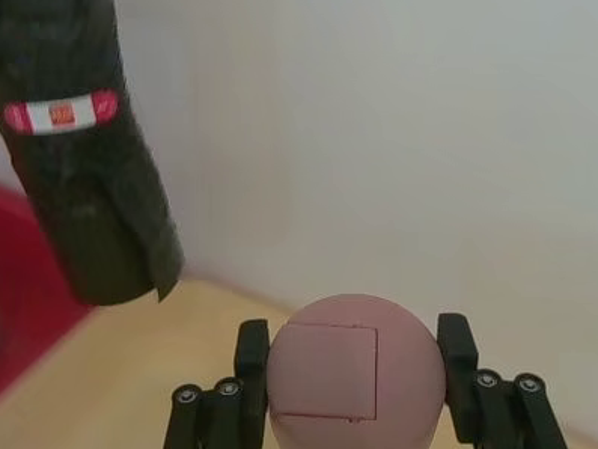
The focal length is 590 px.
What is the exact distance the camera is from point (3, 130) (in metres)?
0.203

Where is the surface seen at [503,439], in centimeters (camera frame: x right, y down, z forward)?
(4.8, 5.0, 13.6)

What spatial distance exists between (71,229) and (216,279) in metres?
0.192

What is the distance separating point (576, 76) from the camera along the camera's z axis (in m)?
0.234

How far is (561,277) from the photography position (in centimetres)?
28.7

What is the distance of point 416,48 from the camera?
261 mm

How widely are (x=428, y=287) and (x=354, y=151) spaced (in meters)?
0.089

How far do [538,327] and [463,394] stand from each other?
17.9 cm

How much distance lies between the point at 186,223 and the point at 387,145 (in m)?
0.166

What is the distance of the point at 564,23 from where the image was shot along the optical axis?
8.88 inches

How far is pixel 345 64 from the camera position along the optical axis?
28.3 cm

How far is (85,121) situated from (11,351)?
0.257 m

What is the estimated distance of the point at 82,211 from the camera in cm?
22.1

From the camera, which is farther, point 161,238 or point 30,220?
point 30,220

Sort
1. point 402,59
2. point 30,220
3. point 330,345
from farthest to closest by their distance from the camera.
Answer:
point 30,220 → point 402,59 → point 330,345

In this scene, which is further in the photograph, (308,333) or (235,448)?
(308,333)

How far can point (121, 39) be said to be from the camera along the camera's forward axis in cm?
34.5

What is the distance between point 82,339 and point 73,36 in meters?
0.198

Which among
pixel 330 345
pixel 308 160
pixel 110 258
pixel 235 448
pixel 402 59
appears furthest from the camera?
pixel 308 160

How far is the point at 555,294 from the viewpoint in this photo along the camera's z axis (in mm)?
293

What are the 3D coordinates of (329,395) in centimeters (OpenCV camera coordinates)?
(0.8, 4.6, 15.9)

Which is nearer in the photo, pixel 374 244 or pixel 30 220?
pixel 374 244

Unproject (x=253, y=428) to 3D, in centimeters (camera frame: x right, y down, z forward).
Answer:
(-1.1, 5.0, 14.6)
